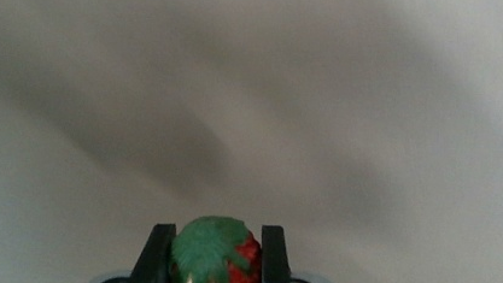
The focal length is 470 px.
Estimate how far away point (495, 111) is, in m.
0.161
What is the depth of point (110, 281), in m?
0.120
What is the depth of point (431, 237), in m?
0.180
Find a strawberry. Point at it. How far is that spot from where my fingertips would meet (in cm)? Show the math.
Where the fingertips would meet: pixel (216, 252), depth ≈ 16.4 cm
Strawberry: pixel (214, 252), depth ≈ 13.0 cm
Ahead = object depth - fingertip depth = 13.0 - 16.4 = -3.4 cm
Right of the fingertips ≈ 0.1 cm
Down from the fingertips ≈ -1.3 cm
Distance = √(ahead² + right² + down²) = √((-3.4)² + 0.1² + (-1.3)²) = 3.6 cm
